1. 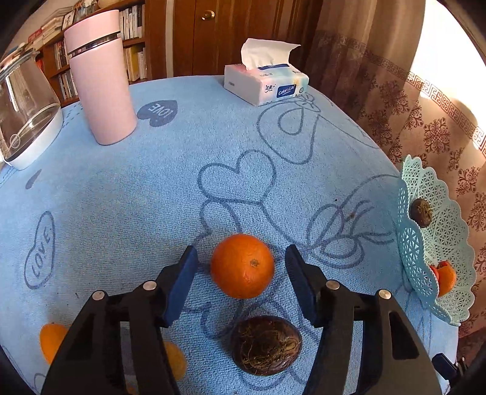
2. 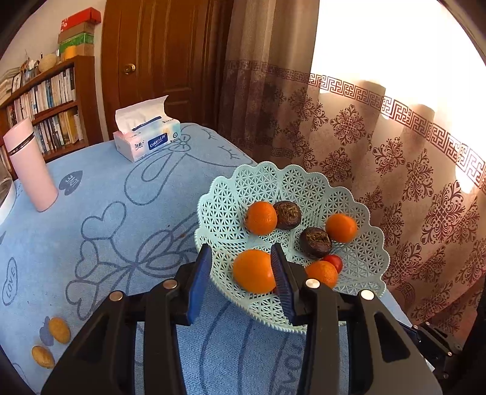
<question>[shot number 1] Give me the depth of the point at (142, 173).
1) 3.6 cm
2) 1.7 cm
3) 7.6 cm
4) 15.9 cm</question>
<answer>4</answer>
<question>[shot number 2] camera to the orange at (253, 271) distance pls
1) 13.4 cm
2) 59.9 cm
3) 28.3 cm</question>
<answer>1</answer>
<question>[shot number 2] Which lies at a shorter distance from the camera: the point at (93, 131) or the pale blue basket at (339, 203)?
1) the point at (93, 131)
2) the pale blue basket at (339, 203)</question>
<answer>2</answer>
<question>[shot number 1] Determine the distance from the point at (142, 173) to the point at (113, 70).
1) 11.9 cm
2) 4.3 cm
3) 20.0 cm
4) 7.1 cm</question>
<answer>1</answer>
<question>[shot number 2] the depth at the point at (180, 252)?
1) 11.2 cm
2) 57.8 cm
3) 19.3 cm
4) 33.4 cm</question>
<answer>3</answer>
